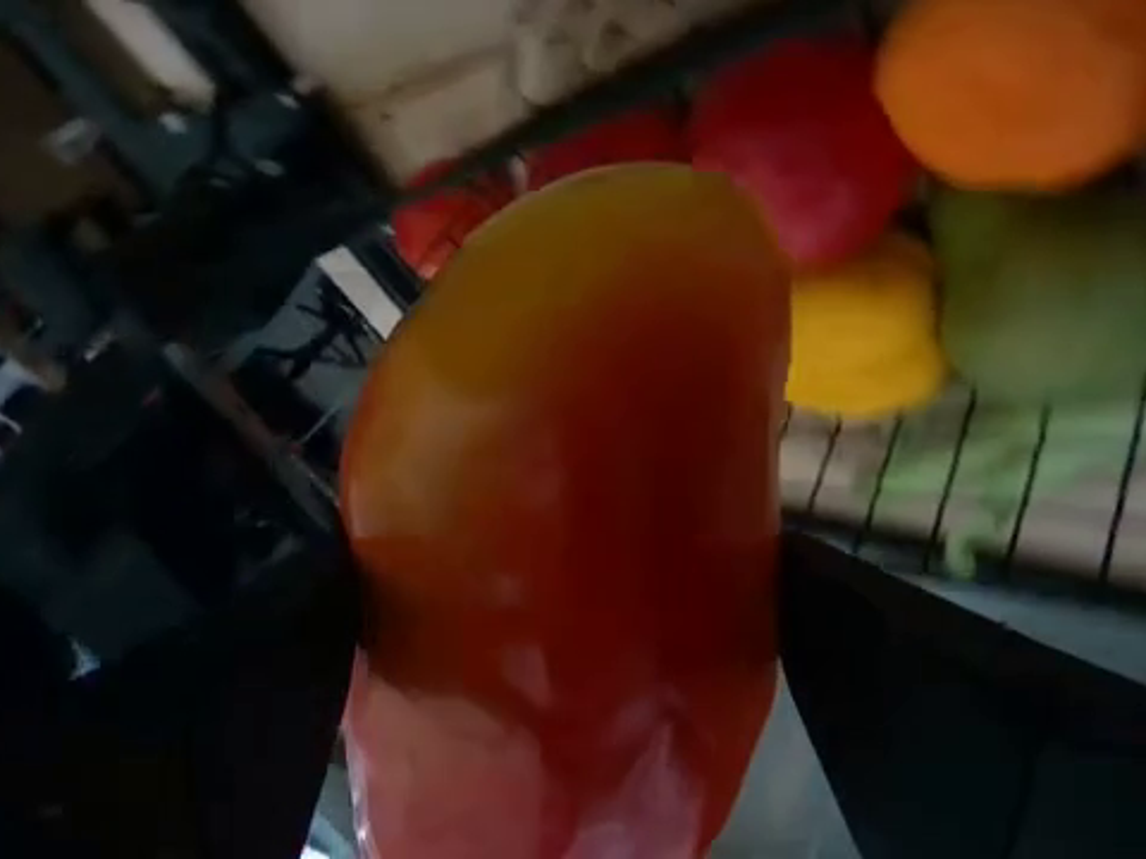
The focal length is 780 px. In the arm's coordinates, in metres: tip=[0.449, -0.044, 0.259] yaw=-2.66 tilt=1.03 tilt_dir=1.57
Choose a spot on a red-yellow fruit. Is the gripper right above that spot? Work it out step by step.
Red-yellow fruit: at (571, 478)
Going straight down, the gripper lands at: (578, 571)
Offset right in the picture ≈ -0.005 m
Offset up in the picture ≈ 0.029 m
Picture right, in the arm's axes = (cos(yaw), sin(yaw)) = (cos(-2.66), sin(-2.66)) = (-0.886, -0.463)
Picture up, in the arm's axes = (-sin(yaw), cos(yaw)) = (0.463, -0.886)
Move = offset right · picture right + offset up · picture up = -0.005 · (-0.886, -0.463) + 0.029 · (0.463, -0.886) = (0.018, -0.023) m
Target = tip + move = (0.449, -0.044) + (0.018, -0.023) = (0.467, -0.067) m
Distance to move = √(0.018² + (-0.023)²) = 0.029 m
Lined up (within 0.02 m)? 0.029 ≥ 0.02, so no
